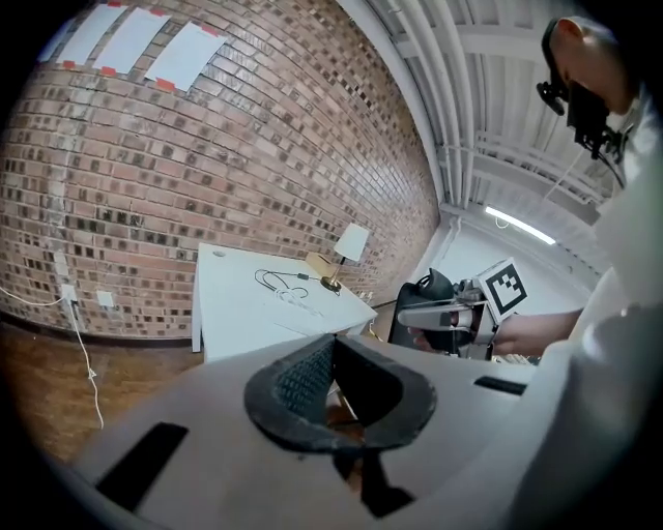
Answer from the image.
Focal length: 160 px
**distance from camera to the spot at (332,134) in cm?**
77.4 centimetres

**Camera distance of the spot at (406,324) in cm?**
21.1 centimetres

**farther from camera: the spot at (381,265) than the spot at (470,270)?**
no

